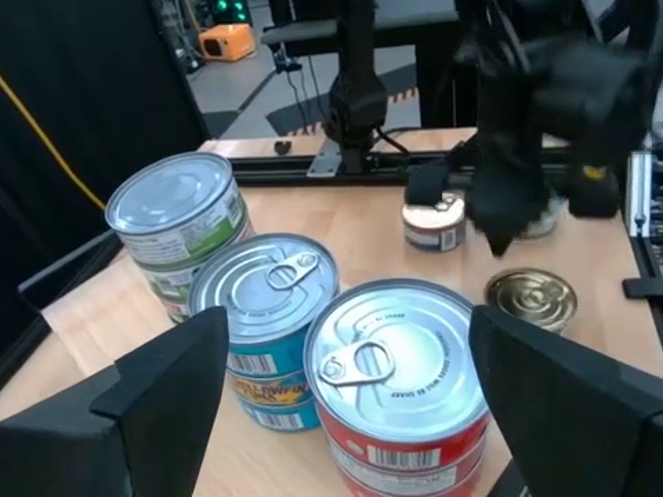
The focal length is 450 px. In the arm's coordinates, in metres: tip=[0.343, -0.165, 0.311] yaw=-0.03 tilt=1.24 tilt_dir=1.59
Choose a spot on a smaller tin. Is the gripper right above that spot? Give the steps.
Smaller tin: pixel (526, 291)
Going straight down, the gripper lands: below the picture
Error right in the picture ~ 0.183 m
Error up in the picture ~ 0.262 m
Picture right, in the arm's axes = (cos(yaw), sin(yaw)) = (cos(-0.03), sin(-0.03)) = (1.000, -0.030)
Picture up, in the arm's axes = (-sin(yaw), cos(yaw)) = (0.030, 1.000)
Move = error right * picture right + error up * picture up = 0.183 * (1.000, -0.030) + 0.262 * (0.030, 1.000) = (0.191, 0.257) m
Target = tip + move = (0.343, -0.165) + (0.191, 0.257) = (0.534, 0.092) m
Distance to move = sqrt(0.191**2 + 0.257**2) = 0.320 m
Lined up (within 0.02 m)? 0.320 >= 0.02, so no
